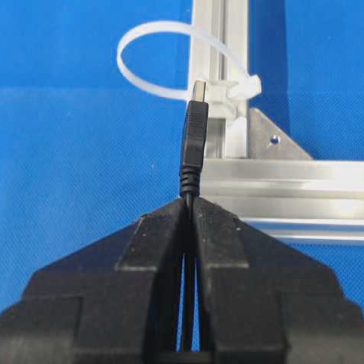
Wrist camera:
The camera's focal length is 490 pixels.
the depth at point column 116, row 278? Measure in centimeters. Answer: 7.8 centimeters
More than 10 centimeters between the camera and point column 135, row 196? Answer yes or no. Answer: Yes
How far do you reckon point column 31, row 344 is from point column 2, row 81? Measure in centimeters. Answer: 24.1 centimeters
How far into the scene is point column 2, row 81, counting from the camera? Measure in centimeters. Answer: 27.8 centimeters
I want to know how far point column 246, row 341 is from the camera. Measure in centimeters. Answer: 6.5 centimeters
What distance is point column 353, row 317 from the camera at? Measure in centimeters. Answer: 6.8 centimeters
